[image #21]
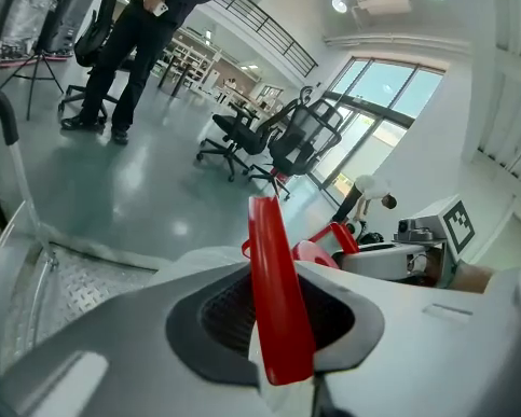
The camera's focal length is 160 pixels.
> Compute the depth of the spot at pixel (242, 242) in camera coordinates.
1073 millimeters or so.
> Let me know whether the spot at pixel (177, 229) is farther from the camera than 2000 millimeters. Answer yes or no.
no
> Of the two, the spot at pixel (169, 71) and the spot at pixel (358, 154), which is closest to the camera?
The spot at pixel (169, 71) is closer to the camera.
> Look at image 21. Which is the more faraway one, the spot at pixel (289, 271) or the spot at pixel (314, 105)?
That's the spot at pixel (314, 105).
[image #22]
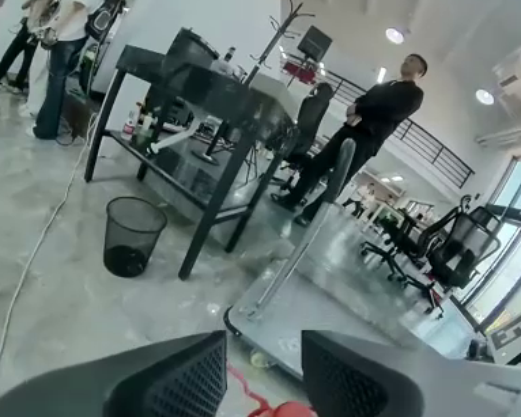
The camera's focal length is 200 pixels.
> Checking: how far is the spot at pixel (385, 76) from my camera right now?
5317 millimeters.
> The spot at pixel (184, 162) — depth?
Roughly 1240 millimeters from the viewpoint.
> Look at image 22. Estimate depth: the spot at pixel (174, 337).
613 millimeters from the camera.
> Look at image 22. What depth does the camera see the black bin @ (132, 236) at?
Roughly 635 millimeters from the viewpoint.
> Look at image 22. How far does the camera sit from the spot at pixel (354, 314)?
I'd estimate 1041 millimeters.
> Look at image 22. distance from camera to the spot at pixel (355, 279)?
About 1273 millimeters.
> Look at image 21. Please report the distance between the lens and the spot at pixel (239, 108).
1202 millimeters.
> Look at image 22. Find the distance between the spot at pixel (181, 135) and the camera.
It's roughly 1059 millimeters from the lens.
